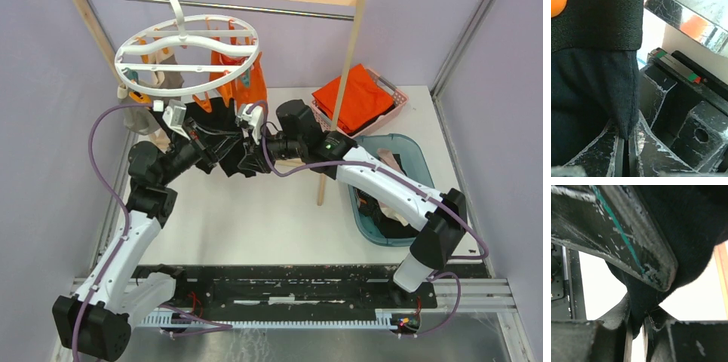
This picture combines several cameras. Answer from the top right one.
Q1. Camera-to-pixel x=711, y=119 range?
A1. 0.142 m

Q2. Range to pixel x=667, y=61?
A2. 0.162 m

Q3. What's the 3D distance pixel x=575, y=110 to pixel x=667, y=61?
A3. 0.057 m

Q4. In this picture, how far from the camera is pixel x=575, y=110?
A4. 0.141 m

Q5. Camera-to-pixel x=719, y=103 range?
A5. 0.149 m

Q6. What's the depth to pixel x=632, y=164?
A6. 0.083 m

